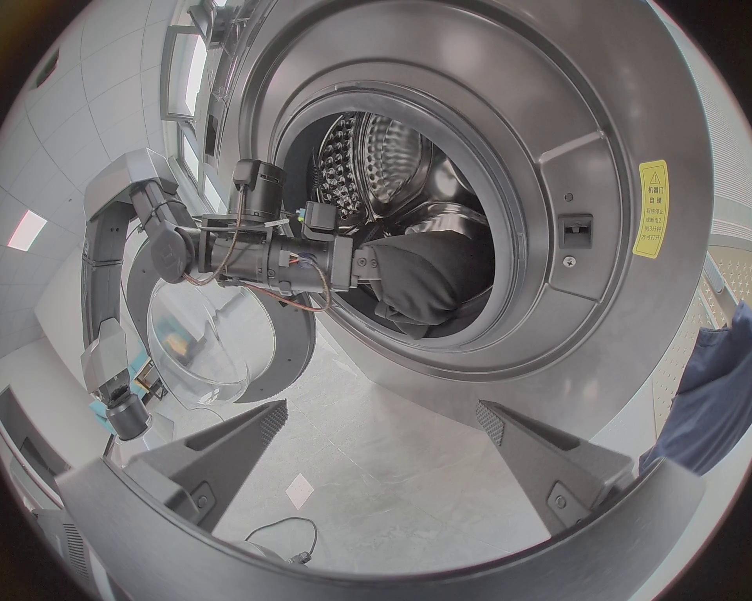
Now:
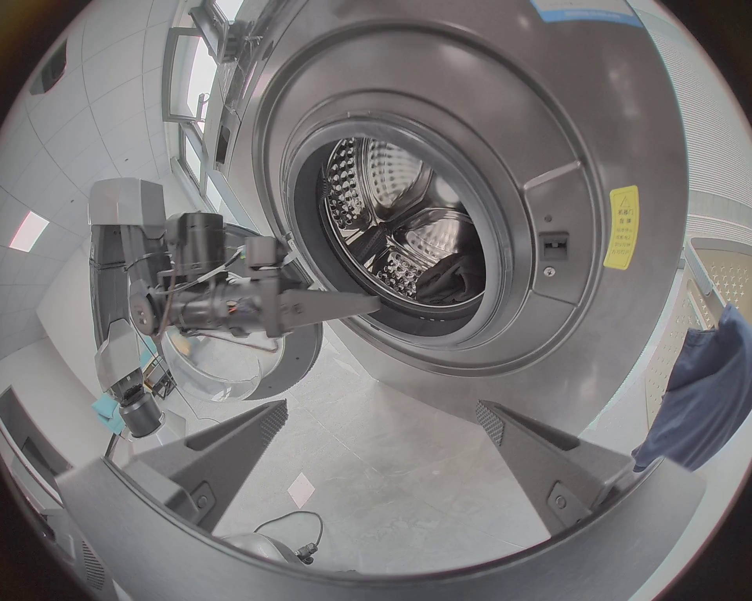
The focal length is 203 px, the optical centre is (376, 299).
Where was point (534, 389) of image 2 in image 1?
[543, 394]
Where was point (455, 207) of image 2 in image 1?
[456, 200]
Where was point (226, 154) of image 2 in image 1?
[215, 145]
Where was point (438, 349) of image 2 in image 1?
[439, 352]
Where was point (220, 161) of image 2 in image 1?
[209, 153]
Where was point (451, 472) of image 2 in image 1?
[451, 478]
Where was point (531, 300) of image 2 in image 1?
[546, 295]
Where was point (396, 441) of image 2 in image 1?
[394, 446]
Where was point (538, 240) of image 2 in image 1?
[557, 223]
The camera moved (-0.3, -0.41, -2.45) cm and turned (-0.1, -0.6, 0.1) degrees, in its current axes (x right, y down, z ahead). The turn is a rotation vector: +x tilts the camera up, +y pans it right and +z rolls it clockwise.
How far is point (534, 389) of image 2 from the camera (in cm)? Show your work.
Same point in image 1: (543, 394)
Lens distortion: too large to triangulate
Depth by eye ≈ 21.1 cm
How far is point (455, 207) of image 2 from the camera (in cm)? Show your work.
Same point in image 1: (456, 200)
Lens distortion: too large to triangulate
Depth by eye ≈ 41.5 cm
